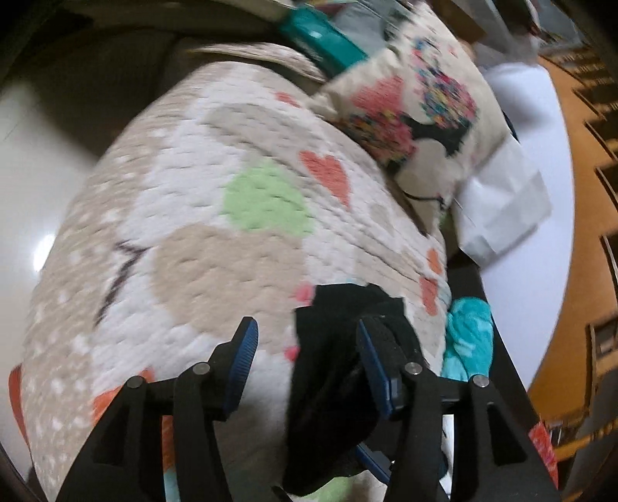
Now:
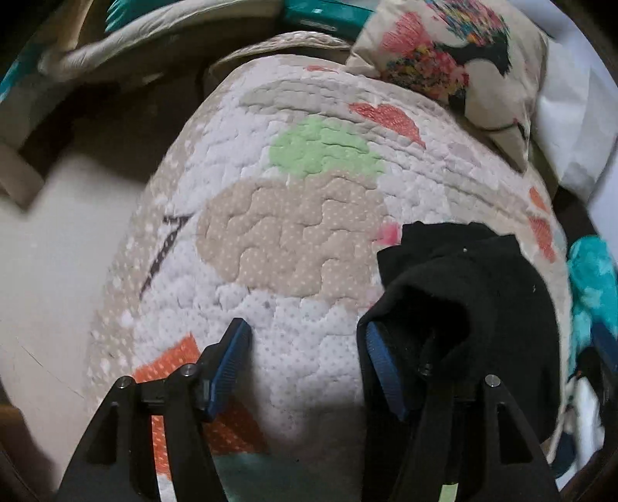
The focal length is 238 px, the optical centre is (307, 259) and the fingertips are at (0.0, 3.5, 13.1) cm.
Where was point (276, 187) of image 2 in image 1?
[225, 238]
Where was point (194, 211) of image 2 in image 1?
[149, 245]
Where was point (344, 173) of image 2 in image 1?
[280, 232]
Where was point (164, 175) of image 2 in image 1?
[117, 182]
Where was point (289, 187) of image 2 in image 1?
[235, 240]
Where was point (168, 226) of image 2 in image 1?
[122, 255]
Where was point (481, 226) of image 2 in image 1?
[377, 288]
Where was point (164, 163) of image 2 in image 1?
[116, 164]
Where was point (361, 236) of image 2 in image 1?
[284, 293]
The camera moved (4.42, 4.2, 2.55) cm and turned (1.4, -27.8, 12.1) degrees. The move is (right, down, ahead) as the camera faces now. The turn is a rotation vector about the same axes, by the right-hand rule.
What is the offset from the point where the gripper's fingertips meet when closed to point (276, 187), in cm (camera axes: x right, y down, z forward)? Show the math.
Same point in image 1: (225, 238)
Lens distortion: small
Corrected for the turn = (225, 238) rotated by (-1.4, 27.8, -12.1) degrees = (341, 250)
Parallax in x = 341 - 276 = 65 px
Pixels from centre = 341 - 307 = 34 px
Depth = (focal length × move right - pixels from centre × move ahead) / parallax = (238 × 4.42 - 34 × 2.55) / 65 = (1051.96 - 86.7) / 65 = 965.26 / 65 = 14.9 cm
Right of the camera ≈ -2.0 cm
Down from the camera ≈ -4.7 cm
Offset = (right, down, depth) - fingertips = (-2.0, -4.7, 14.9) - (0.0, 3.5, 13.1) = (-2.0, -8.2, 1.8) cm
Between the fingers? no
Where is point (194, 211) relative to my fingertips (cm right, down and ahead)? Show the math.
Same point in image 1: (149, 245)
Lens distortion: too large to triangulate
Depth ≈ 14.4 cm
Right of the camera ≈ -7.6 cm
Down from the camera ≈ -3.3 cm
Offset = (right, down, depth) - fingertips = (-7.6, -3.3, 14.4) - (0.0, 3.5, 13.1) = (-7.6, -6.8, 1.3) cm
Between the fingers? no
